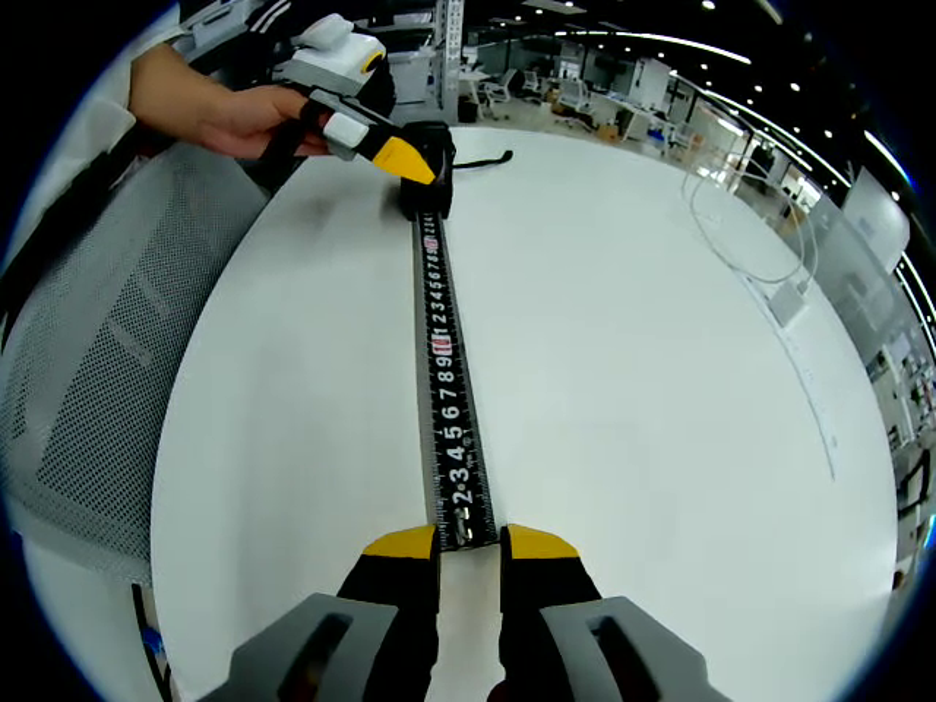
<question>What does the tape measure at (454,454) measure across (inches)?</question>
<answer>1.0 in</answer>
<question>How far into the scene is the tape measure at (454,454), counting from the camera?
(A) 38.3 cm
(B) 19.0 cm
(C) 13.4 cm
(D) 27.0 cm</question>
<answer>C</answer>
